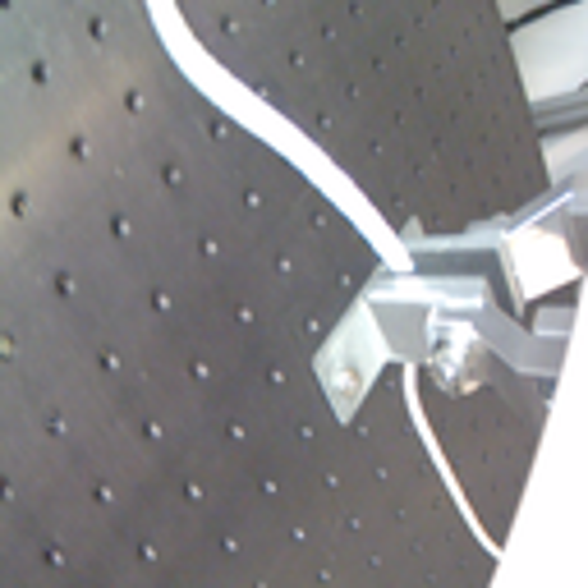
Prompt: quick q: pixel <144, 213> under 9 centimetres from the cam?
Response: No

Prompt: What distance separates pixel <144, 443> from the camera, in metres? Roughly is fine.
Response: 0.16 metres, roughly.

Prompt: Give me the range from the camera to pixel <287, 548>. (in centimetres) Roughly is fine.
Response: Close to 20 centimetres.

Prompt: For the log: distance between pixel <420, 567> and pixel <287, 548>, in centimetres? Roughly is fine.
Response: Estimated: 10 centimetres.

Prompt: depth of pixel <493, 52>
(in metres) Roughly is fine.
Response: Close to 0.31 metres.

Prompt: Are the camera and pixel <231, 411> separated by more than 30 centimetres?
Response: No

